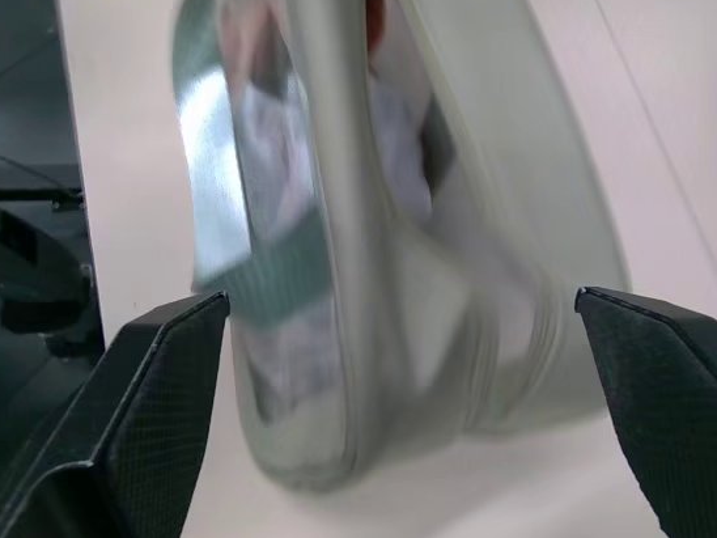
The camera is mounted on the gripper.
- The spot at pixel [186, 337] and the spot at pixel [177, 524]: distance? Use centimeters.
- 2.7 cm
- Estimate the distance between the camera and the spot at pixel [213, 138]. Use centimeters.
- 20.7 cm
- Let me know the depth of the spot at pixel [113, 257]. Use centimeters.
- 25.7 cm
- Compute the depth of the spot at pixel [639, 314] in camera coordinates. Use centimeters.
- 8.2 cm
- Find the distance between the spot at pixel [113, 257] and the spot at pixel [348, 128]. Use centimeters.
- 17.1 cm
